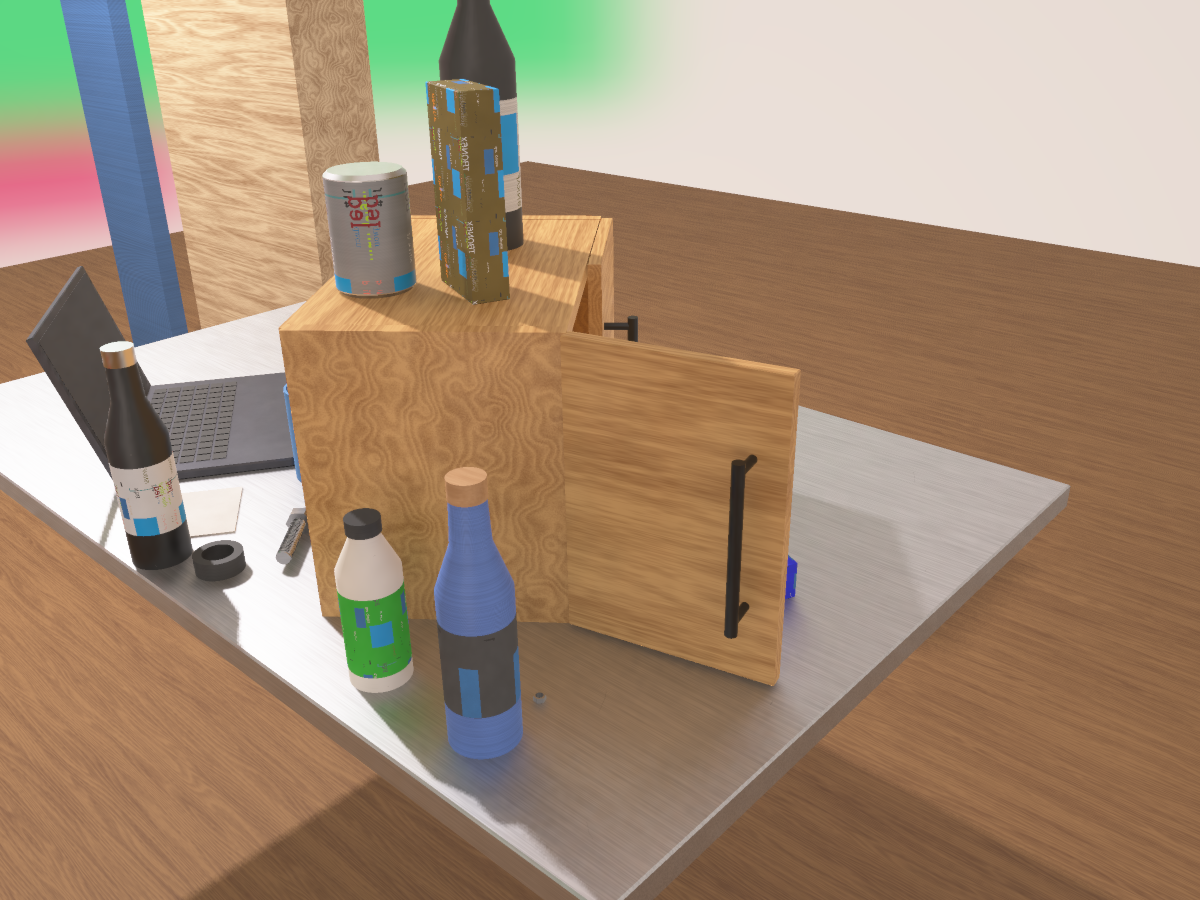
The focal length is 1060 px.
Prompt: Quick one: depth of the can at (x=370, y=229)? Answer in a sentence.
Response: Relative to the camera, the can at (x=370, y=229) sits at a depth of 0.93 metres.

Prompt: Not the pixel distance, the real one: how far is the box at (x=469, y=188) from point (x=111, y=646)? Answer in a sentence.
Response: Going straight from the box at (x=469, y=188) to point (x=111, y=646) covers 1.71 metres.

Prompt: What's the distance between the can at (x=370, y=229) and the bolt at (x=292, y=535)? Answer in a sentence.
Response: The distance from the can at (x=370, y=229) to the bolt at (x=292, y=535) is 0.35 metres.

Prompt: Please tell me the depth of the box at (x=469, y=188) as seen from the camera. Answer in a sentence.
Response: The box at (x=469, y=188) appears at a camera distance of 0.90 metres.

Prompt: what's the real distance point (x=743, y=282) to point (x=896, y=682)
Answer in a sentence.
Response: The distance of point (x=743, y=282) from point (x=896, y=682) is about 2.72 metres.

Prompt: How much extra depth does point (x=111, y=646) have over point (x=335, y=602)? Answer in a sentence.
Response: With point (x=335, y=602) set to zero depth, point (x=111, y=646) sits at 1.21 metres.

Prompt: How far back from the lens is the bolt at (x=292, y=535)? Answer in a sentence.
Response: From the lens, the bolt at (x=292, y=535) is about 1.11 metres away.

